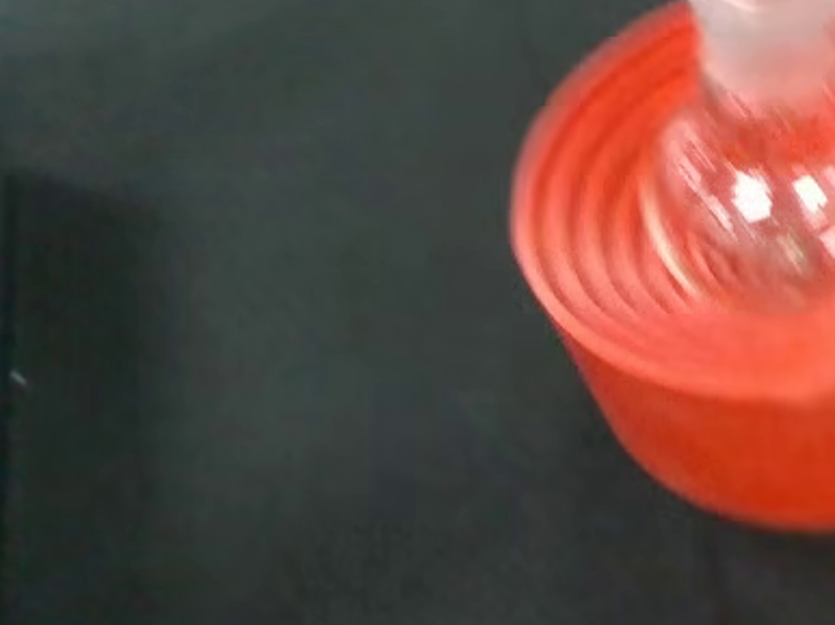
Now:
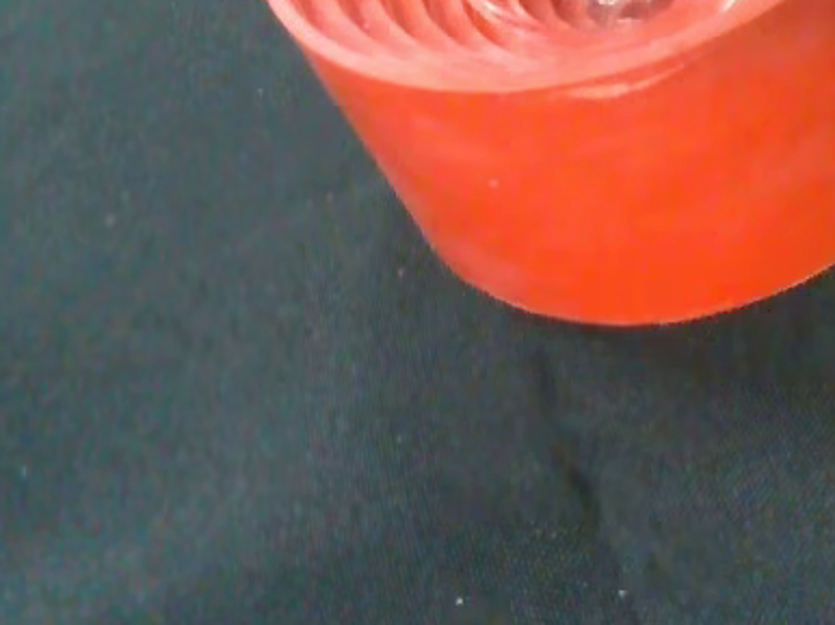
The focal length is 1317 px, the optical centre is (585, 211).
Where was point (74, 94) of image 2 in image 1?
[307, 258]
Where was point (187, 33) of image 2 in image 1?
[399, 211]
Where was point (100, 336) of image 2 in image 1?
[346, 485]
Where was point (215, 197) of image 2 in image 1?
[434, 370]
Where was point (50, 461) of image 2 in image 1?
[314, 592]
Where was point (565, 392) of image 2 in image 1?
[732, 579]
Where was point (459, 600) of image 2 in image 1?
out of view
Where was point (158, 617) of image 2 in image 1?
out of view
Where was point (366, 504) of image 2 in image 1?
out of view
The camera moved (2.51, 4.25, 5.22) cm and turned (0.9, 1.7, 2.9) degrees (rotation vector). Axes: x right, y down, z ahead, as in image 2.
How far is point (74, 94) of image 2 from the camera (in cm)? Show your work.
Same point in image 1: (307, 258)
Lens distortion: small
Without the rotation = (307, 258) rotated by (-0.9, -1.7, -2.9) degrees = (269, 294)
Disparity in y = 294 − 94 = 200 px
Pixels from centre = 294 − 211 = 83 px
Depth = (focal length × move down − pixels from centre × move ahead) / disparity = (1317 × 4.25 − 83 × 5.22) / 200 = (5597.25 − 433.26) / 200 = 5163.99 / 200 = 25.8 cm
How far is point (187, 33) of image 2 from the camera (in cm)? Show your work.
Same point in image 1: (399, 211)
Lens distortion: small
Without the rotation = (399, 211) rotated by (-0.9, -1.7, -2.9) degrees = (360, 242)
Disparity in y = 242 − 33 = 209 px
Pixels from centre = 242 − 211 = 31 px
Depth = (focal length × move down − pixels from centre × move ahead) / disparity = (1317 × 4.25 − 31 × 5.22) / 209 = (5597.25 − 161.82) / 209 = 5435.43 / 209 = 26.0 cm
